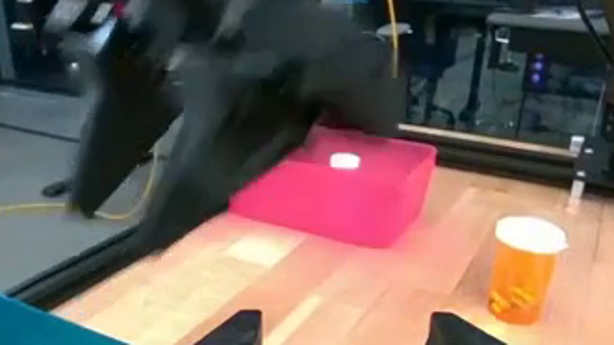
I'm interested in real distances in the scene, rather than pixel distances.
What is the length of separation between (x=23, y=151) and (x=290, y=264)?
3382 millimetres

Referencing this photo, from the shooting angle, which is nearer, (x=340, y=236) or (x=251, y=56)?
(x=251, y=56)

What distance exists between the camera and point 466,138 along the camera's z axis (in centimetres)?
84.7

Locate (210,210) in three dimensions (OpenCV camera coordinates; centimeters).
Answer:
(-3.8, 1.5, 23.7)

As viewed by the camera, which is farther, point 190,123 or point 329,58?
point 190,123

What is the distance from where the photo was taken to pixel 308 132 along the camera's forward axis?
0.797 ft

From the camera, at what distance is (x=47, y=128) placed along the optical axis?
3.89 meters

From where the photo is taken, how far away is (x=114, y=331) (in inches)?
15.41

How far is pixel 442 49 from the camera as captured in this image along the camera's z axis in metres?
3.29

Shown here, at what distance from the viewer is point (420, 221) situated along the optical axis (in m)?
0.60

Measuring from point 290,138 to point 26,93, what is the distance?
5.09 meters

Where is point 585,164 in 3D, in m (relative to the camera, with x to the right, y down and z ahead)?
(0.331, -0.009, 0.724)

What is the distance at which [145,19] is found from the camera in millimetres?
273

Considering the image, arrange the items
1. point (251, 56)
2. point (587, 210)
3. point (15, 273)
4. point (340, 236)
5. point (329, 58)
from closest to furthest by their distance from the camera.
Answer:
point (329, 58)
point (251, 56)
point (340, 236)
point (587, 210)
point (15, 273)

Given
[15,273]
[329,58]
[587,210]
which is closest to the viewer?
[329,58]

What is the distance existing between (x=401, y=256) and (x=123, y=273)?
0.776ft

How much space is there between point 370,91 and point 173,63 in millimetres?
108

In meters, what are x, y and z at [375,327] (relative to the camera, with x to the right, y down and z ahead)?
(0.048, 0.109, 0.415)

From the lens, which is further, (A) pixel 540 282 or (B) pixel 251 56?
(A) pixel 540 282

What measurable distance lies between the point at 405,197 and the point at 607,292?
180 mm

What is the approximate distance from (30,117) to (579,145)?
4025mm

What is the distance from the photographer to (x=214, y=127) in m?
0.23

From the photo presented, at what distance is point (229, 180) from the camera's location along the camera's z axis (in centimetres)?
23.8
